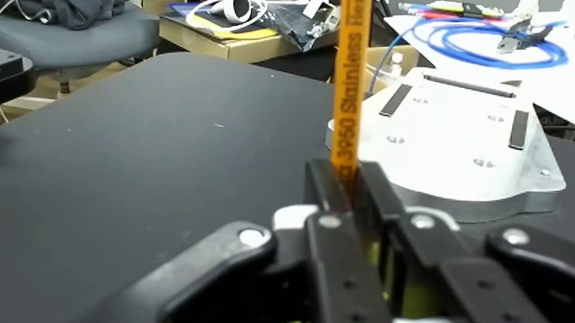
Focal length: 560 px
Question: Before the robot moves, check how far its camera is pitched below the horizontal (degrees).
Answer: 29

